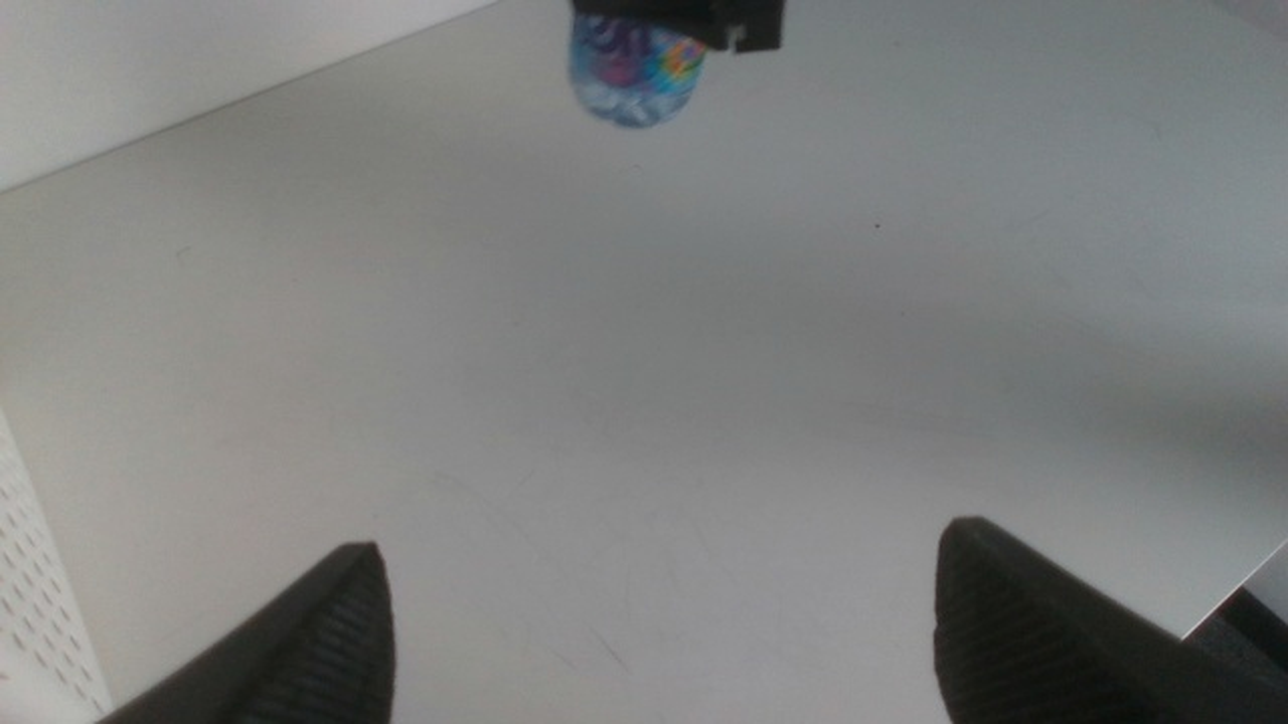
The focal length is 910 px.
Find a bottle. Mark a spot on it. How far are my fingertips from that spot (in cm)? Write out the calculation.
Where the fingertips would meet: pixel (674, 599), depth: about 11.9 cm
Bottle: pixel (636, 61), depth: about 39.8 cm
Forward = object depth - fingertip depth = 39.8 - 11.9 = 27.9 cm
Right of the fingertips: about -0.7 cm
Down from the fingertips: about -16.3 cm
Total distance = sqrt(forward^2 + right^2 + down^2) = sqrt(27.9^2 + (-0.7)^2 + (-16.3)^2) = 32.3 cm
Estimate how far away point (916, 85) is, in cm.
61.8
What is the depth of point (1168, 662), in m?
0.080
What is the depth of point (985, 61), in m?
0.629
